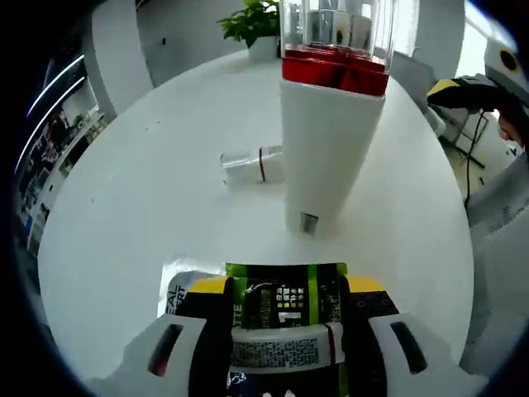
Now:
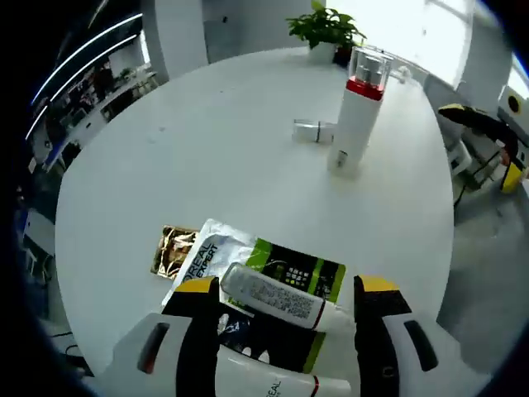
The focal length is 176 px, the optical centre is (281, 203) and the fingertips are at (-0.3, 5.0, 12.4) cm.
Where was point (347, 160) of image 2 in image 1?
[318, 224]
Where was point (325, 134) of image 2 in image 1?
[272, 169]
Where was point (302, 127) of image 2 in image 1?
[235, 167]
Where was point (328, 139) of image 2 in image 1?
[279, 176]
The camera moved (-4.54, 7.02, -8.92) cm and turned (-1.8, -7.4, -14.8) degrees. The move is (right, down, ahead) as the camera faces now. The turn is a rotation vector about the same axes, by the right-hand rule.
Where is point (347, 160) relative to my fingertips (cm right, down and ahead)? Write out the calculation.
Same point in image 1: (318, 224)
Lens distortion: small
With the camera's turn undone = (318, 224) rotated by (1.8, 7.4, 14.8) degrees = (336, 231)
Shift in y = 231 - 160 = 71 px
Pixels from centre = 231 - 203 = 28 px
Depth = (focal length * move down - pixels from centre * move ahead) / shift = (176 * 7.02 - 28 * (-8.92)) / 71 = (1235.52 - (-249.76)) / 71 = 1485.28 / 71 = 20.9 cm
Right of the camera ≈ 8.4 cm
Down from the camera ≈ -5.5 cm
Offset = (right, down, depth) - fingertips = (8.4, -5.5, 20.9) - (-0.3, 5.0, 12.4) = (8.7, -10.5, 8.5) cm
Between the fingers? no
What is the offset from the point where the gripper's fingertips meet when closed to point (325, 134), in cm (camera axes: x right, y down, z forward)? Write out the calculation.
Same point in image 1: (272, 169)
Lens distortion: too large to triangulate
Depth ≈ 24.9 cm
Right of the camera ≈ 6.7 cm
Down from the camera ≈ -10.7 cm
Offset = (right, down, depth) - fingertips = (6.7, -10.7, 24.9) - (-0.3, 5.0, 12.4) = (7.0, -15.7, 12.5) cm
Between the fingers? no
